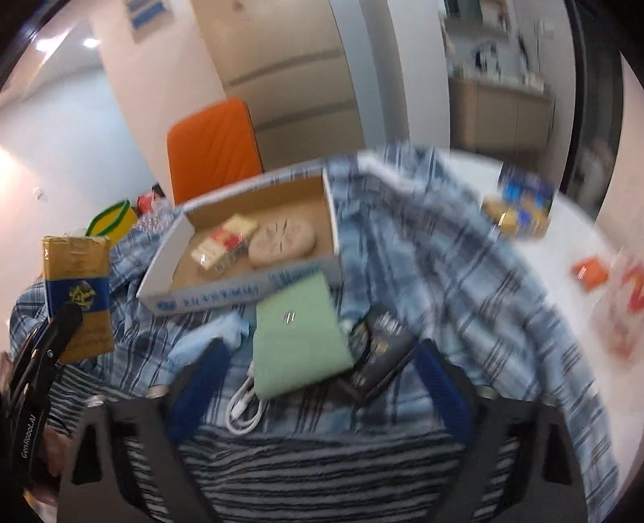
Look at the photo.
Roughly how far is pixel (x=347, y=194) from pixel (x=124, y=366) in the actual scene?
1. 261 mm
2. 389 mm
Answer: 2. 389 mm
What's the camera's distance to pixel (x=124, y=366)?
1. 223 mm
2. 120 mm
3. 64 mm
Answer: 1. 223 mm
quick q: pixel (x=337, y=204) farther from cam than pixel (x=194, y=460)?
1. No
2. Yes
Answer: 2. Yes
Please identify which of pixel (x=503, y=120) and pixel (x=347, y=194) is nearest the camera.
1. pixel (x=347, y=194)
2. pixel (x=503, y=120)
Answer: 1. pixel (x=347, y=194)
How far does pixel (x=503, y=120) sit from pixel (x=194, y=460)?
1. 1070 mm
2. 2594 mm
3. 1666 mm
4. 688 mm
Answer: 3. 1666 mm
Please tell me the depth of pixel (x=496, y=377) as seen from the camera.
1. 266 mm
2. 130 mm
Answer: 2. 130 mm
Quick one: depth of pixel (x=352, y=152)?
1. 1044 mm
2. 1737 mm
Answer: 1. 1044 mm
